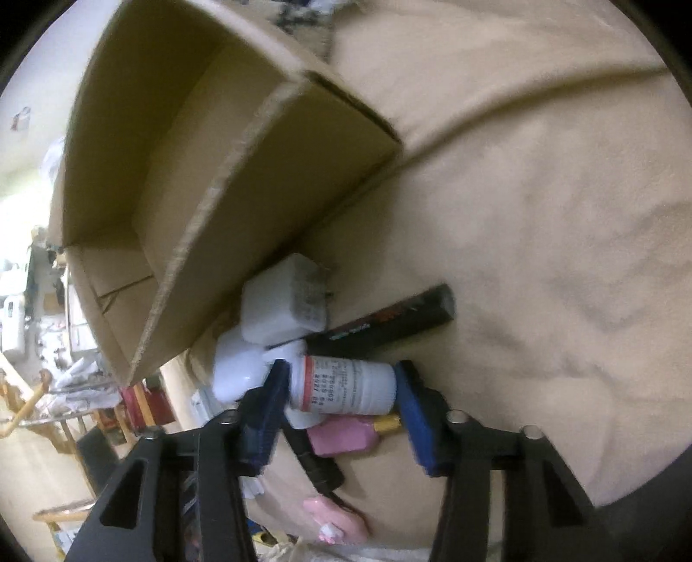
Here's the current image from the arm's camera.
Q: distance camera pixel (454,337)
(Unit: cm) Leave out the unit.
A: 10.2
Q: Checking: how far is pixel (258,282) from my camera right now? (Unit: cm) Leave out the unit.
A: 13.7
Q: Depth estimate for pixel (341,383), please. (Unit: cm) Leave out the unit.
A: 10.5
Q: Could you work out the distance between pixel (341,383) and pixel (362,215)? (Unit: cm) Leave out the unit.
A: 7.6
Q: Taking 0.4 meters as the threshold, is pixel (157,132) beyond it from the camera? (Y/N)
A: N
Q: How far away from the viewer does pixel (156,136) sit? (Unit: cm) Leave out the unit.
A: 16.6
